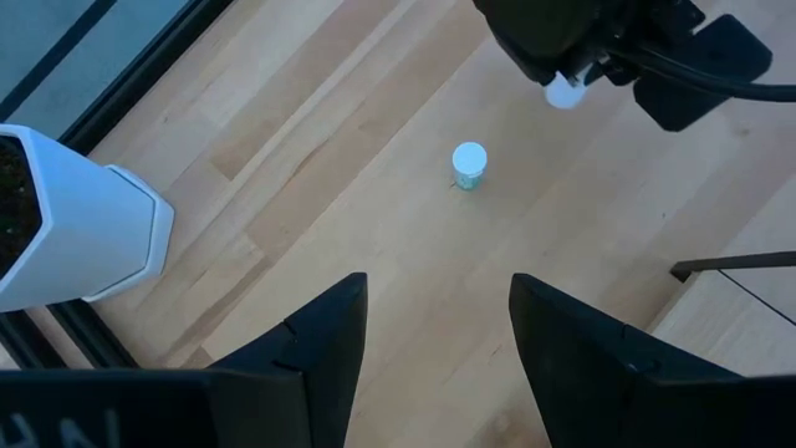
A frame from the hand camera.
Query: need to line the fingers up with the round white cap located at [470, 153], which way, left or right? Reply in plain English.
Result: With respect to the fingers, the round white cap located at [470, 153] is located on the right.
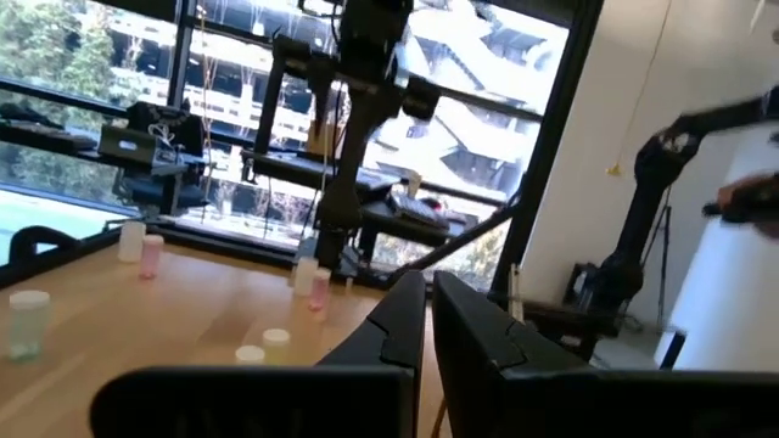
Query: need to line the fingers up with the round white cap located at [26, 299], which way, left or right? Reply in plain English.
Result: With respect to the fingers, the round white cap located at [26, 299] is located on the left.
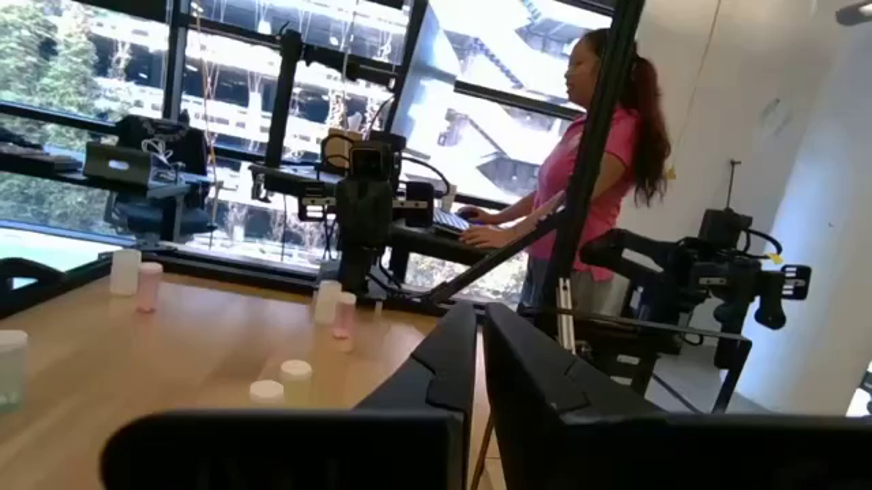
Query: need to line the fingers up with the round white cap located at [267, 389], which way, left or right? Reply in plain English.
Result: With respect to the fingers, the round white cap located at [267, 389] is located on the left.
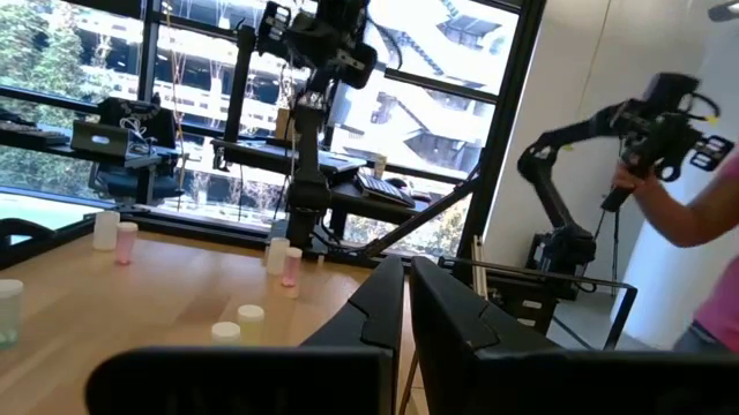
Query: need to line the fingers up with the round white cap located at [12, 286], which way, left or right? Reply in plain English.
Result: With respect to the fingers, the round white cap located at [12, 286] is located on the left.
